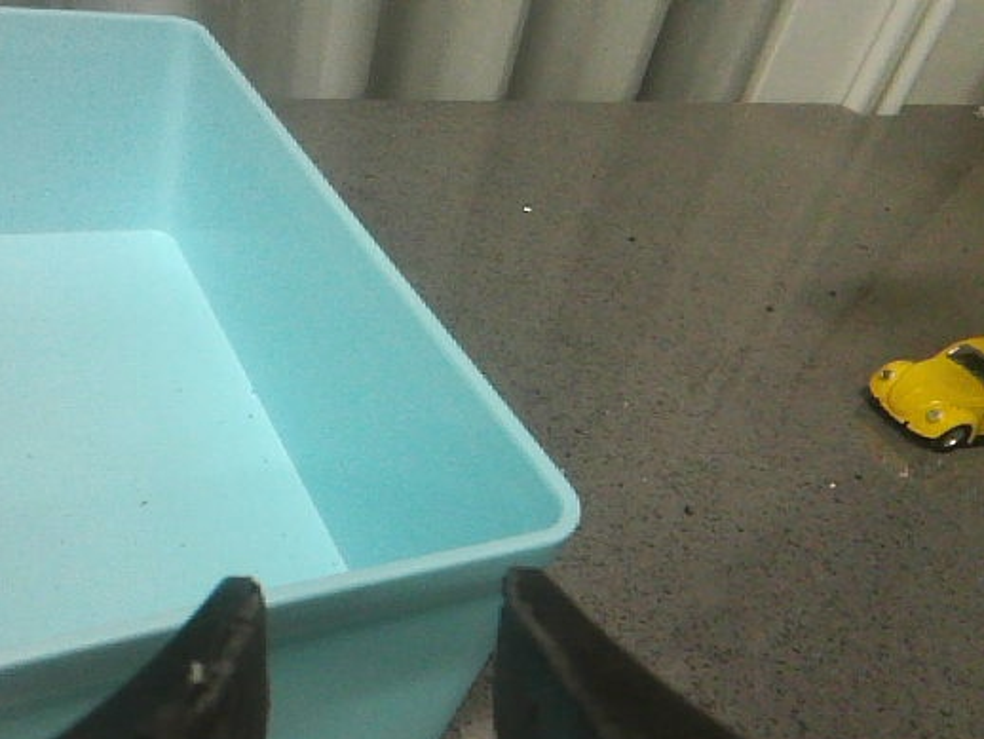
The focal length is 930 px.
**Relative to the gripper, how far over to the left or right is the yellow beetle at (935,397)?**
right 27.3 cm

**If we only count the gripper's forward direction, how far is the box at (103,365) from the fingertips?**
about 25.8 cm

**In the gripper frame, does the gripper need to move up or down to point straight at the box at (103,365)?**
down

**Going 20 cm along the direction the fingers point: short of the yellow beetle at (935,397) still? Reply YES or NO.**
YES

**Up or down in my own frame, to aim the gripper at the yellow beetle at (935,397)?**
down

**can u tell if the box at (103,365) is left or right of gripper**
left

